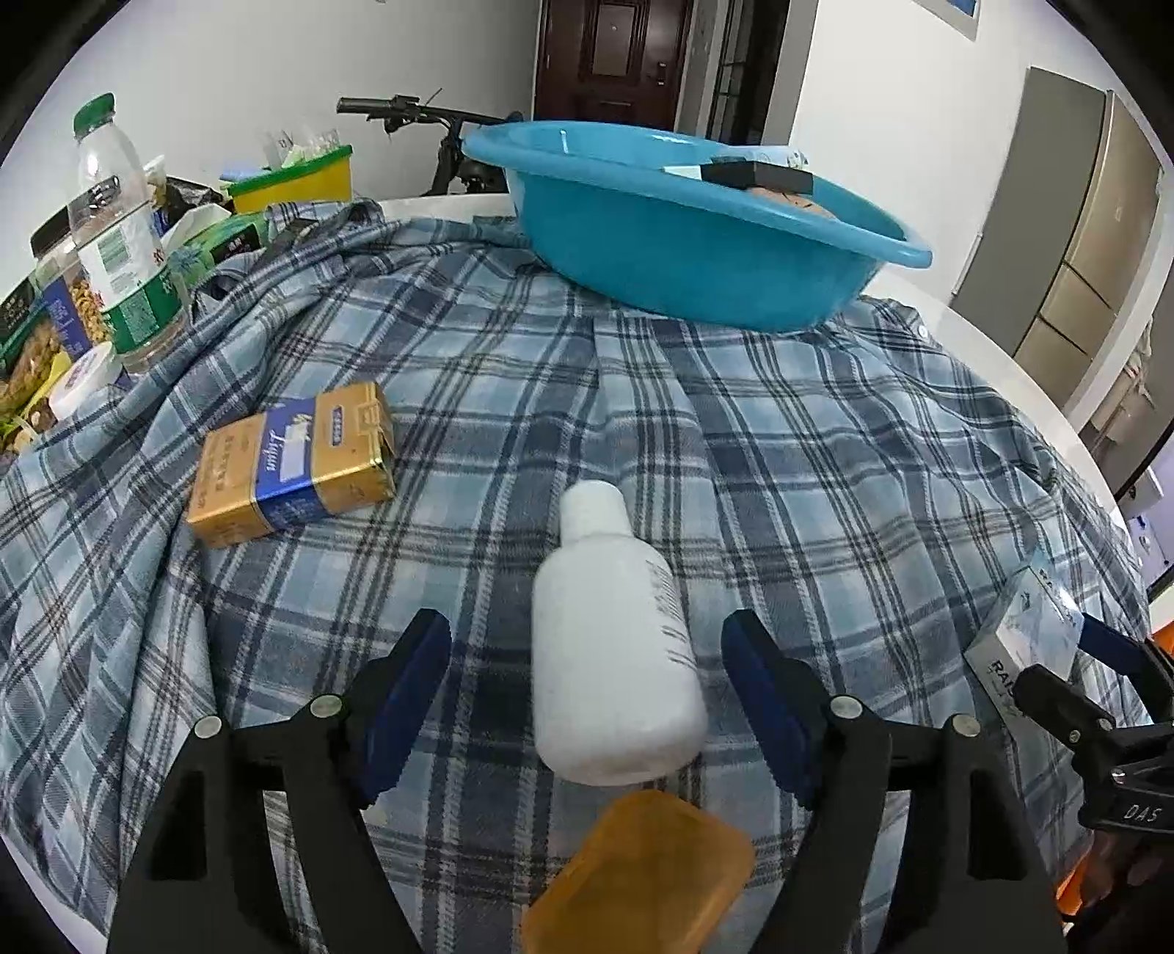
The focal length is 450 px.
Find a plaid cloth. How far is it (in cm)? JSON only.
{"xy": [808, 441], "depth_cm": 20.4}
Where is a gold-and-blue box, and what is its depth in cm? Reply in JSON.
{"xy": [294, 463], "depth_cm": 13.9}
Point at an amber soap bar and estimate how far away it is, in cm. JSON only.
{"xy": [646, 874], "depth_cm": 8.7}
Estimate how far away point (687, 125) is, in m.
2.52
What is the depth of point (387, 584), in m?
0.14
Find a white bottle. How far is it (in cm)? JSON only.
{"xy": [610, 676], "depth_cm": 8.8}
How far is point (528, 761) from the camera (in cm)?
11.0
